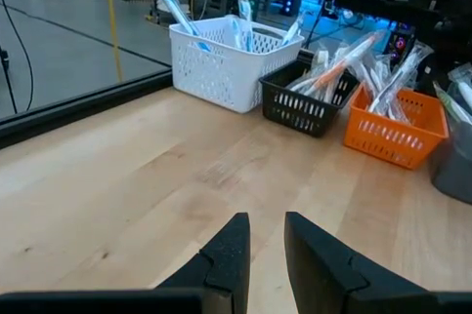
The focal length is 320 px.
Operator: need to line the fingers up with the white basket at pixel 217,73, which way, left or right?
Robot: Left
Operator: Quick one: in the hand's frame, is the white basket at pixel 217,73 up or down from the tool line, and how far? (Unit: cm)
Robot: Up: 3.0 centimetres
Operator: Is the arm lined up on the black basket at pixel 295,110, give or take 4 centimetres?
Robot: No
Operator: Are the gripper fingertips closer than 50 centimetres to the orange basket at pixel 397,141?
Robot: Yes
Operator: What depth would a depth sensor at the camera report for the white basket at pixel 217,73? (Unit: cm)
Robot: 41.5 centimetres
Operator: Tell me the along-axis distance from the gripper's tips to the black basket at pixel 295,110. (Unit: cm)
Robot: 30.7 centimetres
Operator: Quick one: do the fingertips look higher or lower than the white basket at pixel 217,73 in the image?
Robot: Lower
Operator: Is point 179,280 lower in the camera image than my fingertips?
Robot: Yes
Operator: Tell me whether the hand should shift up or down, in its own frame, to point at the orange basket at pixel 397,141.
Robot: Down
